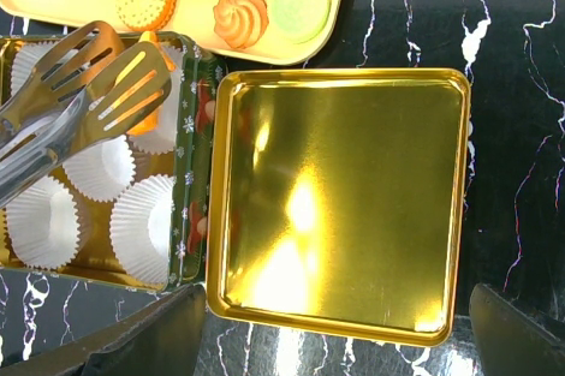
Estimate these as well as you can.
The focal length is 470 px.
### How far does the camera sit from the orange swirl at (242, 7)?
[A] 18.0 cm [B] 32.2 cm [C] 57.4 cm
B

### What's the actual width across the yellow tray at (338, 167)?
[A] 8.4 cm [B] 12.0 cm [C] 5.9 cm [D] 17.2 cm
D

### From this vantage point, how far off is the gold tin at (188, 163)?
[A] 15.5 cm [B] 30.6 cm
B

